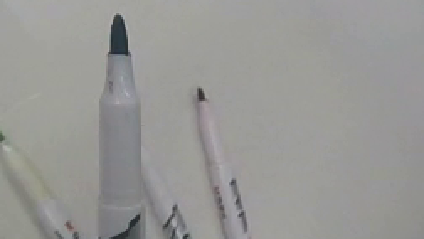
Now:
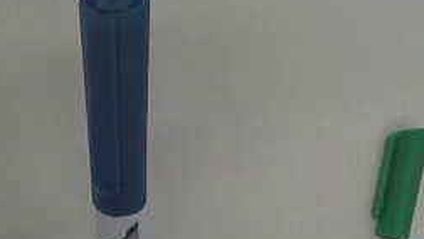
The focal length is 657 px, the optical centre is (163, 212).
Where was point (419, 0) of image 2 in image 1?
out of view
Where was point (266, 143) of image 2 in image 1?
out of view
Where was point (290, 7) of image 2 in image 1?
out of view
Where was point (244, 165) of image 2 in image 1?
out of view
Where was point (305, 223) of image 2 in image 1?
out of view
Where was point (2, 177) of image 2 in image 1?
out of view
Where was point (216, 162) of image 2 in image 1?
out of view
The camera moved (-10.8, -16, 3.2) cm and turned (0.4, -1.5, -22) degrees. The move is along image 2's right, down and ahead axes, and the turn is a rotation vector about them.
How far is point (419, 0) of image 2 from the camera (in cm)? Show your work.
Match in image 1: out of view, so can't triangulate
Depth ≈ 24.8 cm
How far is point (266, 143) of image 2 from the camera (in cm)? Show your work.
Match in image 1: out of view, so can't triangulate
Depth ≈ 21.9 cm
